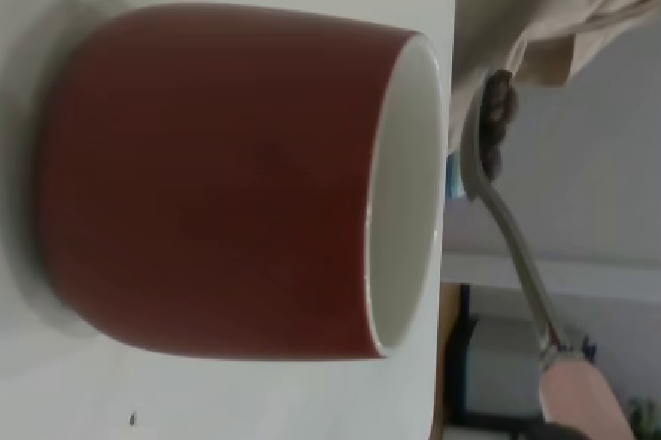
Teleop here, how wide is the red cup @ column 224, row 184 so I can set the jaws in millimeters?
Roughly 114 millimetres.
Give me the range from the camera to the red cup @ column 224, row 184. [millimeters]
Roughly 196 millimetres.
